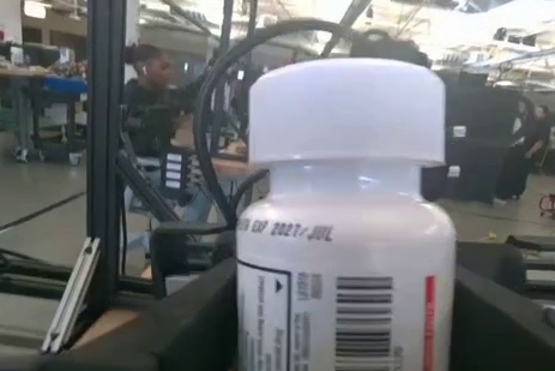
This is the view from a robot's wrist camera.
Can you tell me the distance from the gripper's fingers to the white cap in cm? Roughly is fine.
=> 5
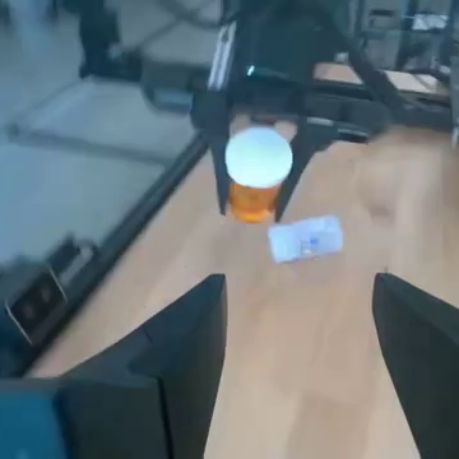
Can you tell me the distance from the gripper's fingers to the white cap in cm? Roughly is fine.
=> 18
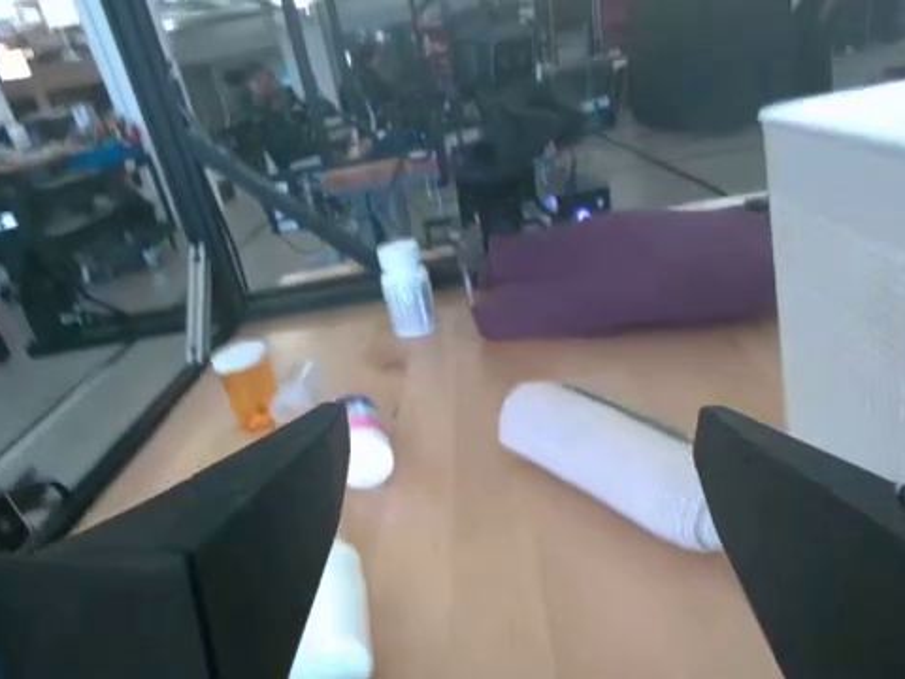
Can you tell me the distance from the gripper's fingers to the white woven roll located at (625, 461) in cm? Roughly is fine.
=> 24
